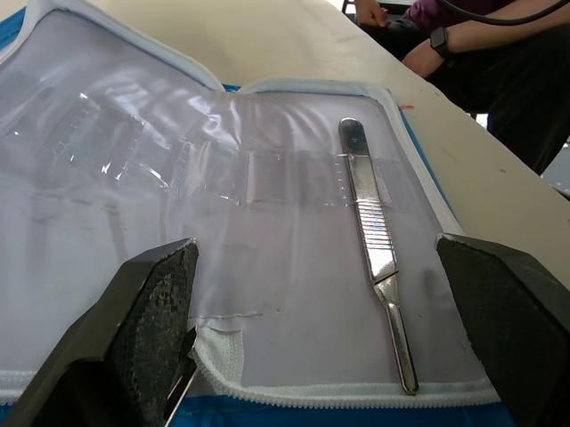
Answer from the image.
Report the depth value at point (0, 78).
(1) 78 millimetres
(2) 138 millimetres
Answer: 2
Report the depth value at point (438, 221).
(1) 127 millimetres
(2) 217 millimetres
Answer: 1
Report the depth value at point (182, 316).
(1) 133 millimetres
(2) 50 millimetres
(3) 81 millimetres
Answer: 3
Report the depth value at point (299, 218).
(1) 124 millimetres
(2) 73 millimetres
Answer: 1
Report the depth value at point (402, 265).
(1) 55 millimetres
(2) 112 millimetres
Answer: 2
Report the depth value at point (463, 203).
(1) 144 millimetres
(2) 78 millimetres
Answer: 1
